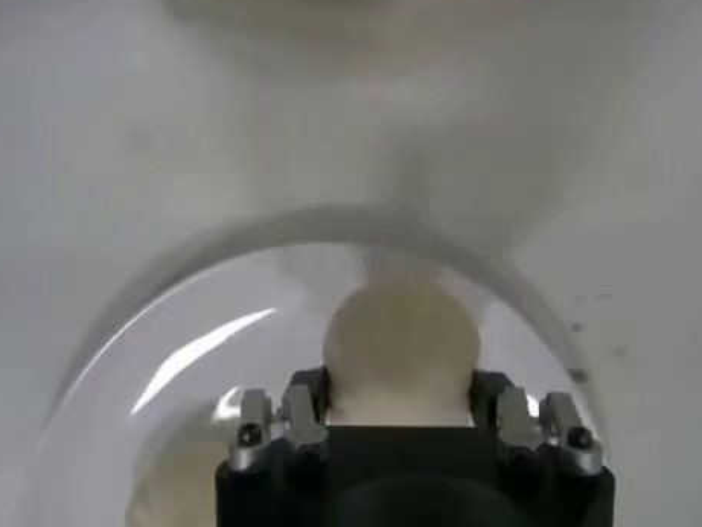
**What's the camera depth reading for the point at x=157, y=79 in millimetres? Say it as you would aloud.**
three hundred nine millimetres

**Estimate the camera's range to the plate at x=188, y=308. (Unit: millimetres) Say it as you would aloud.**
two hundred eighty-seven millimetres

**Checking: how far is the plate at x=188, y=308 from the point at x=679, y=337 in millimetres? Say it as you would aloud.**
three hundred twelve millimetres

**How far is it from the point at x=157, y=79 over to the point at x=466, y=488 in millimetres? Say it as you would aloud.**
two hundred eighty-nine millimetres

**Next: the point at x=55, y=87 or the point at x=437, y=457, which is closer to the camera?**
the point at x=437, y=457

**Which lies at a shorter distance from the camera: the point at x=466, y=488 or the point at x=679, y=337?**
the point at x=466, y=488

